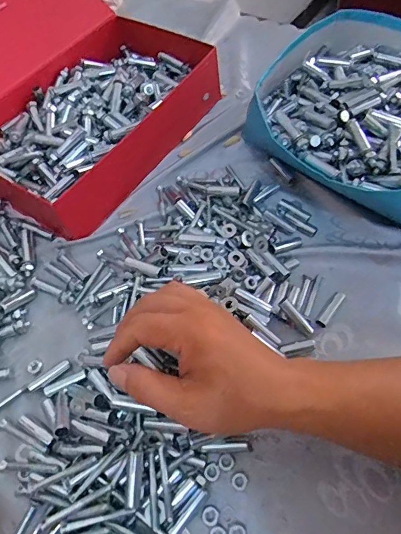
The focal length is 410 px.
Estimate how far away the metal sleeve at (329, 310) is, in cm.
40.8
